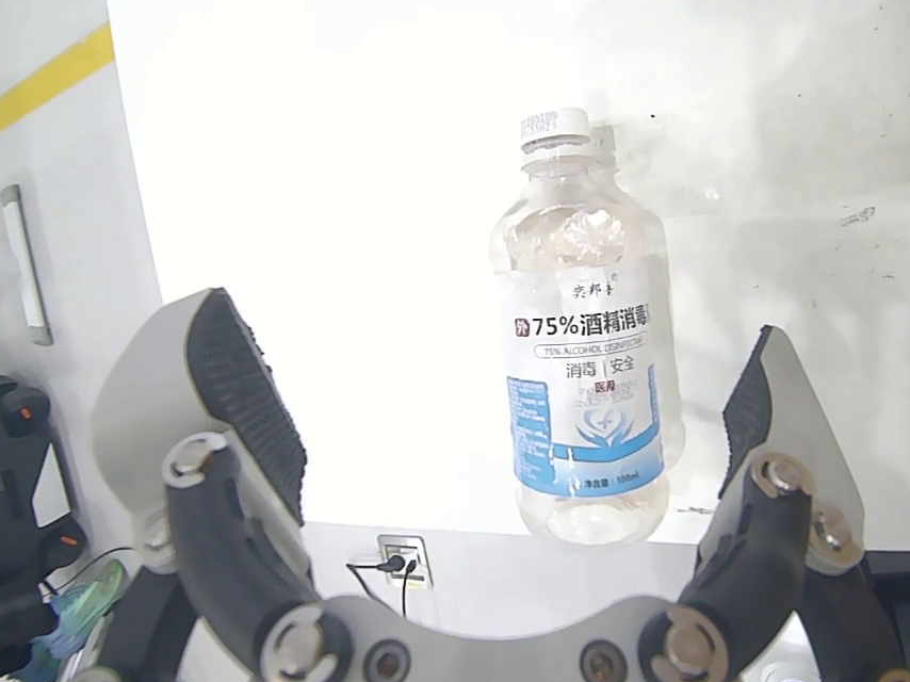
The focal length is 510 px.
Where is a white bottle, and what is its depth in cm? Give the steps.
Position in the image: (579, 256)
Endpoints: (563, 108), (609, 544)
Apparent span = √((609 - 563)² + (544 - 108)²) = 438 px
Actual span ≈ 17.4 cm
Distance = focal length · actual span / apparent span = 510 · 17.4 / 438 = 20.3 cm
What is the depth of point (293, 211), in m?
0.31
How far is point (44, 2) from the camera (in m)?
1.24
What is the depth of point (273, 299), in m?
0.32
